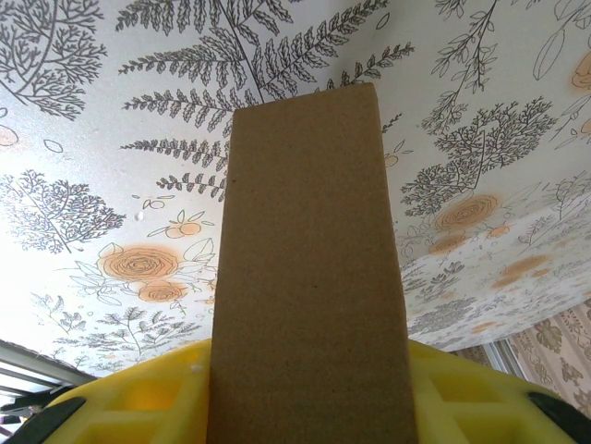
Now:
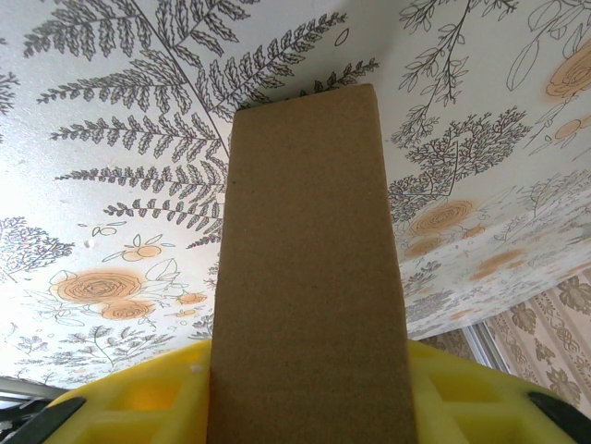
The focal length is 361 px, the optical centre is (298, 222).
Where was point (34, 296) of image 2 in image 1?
[83, 269]
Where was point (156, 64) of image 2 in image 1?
[221, 41]
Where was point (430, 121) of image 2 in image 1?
[459, 108]
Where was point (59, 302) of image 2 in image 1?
[103, 278]
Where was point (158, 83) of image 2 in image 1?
[220, 59]
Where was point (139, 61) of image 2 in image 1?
[207, 37]
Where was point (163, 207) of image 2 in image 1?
[209, 183]
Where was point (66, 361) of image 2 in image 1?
[98, 344]
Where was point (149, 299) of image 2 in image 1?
[183, 281]
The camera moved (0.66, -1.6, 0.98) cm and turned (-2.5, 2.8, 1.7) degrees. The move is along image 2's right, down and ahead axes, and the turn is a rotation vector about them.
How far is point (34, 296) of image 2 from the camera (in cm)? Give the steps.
In image 1: (83, 269)
Lens distortion: small
Corrected for the turn = (83, 269) rotated by (2.5, -2.8, -1.7) degrees = (61, 261)
Disparity in y = 261 - 296 = -35 px
Pixels from centre = 261 - 222 = 39 px
Depth = (focal length * move down - pixels from centre * move ahead) / disparity = (361 * (-1.6) - 39 * 0.98) / (-35) = (-577.6 - 38.22) / (-35) = -615.82 / (-35) = 17.6 cm
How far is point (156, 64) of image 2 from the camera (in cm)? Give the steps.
In image 1: (221, 41)
Lens distortion: small
Corrected for the turn = (221, 41) rotated by (2.5, -2.8, -1.7) degrees = (195, 21)
Disparity in y = 21 - 64 = -43 px
Pixels from centre = 21 - 222 = -201 px
Depth = (focal length * move down - pixels from centre * move ahead) / disparity = (361 * (-1.6) - (-201) * 0.98) / (-43) = (-577.6 - (-196.98)) / (-43) = -380.62 / (-43) = 8.9 cm
